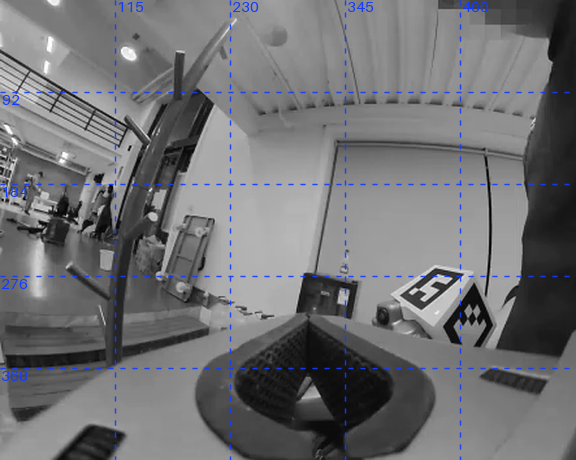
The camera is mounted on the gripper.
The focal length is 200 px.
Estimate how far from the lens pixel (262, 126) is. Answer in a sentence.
In camera coordinates, pixel (262, 126) has a depth of 2.49 m.
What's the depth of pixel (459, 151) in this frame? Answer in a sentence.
Judging by eye, pixel (459, 151) is 1.63 m from the camera.
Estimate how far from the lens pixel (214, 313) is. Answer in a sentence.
Pixel (214, 313) is at a depth of 2.22 m.
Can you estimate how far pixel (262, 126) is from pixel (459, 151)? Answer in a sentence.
Pixel (459, 151) and pixel (262, 126) are 2.50 m apart.
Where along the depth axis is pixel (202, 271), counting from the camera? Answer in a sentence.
Pixel (202, 271) sits 2.51 m from the camera.
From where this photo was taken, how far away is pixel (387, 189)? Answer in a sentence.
The distance from the camera to pixel (387, 189) comes out to 1.91 m.
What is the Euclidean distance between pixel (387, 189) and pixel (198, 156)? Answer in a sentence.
Pixel (387, 189) and pixel (198, 156) sit about 2.87 m from each other.
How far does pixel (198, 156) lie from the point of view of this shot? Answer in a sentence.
In camera coordinates, pixel (198, 156) has a depth of 3.00 m.
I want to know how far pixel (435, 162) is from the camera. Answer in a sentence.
The distance from the camera to pixel (435, 162) is 1.73 m.
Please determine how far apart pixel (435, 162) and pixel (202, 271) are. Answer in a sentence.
distance from pixel (435, 162) to pixel (202, 271) is roughly 3.13 m
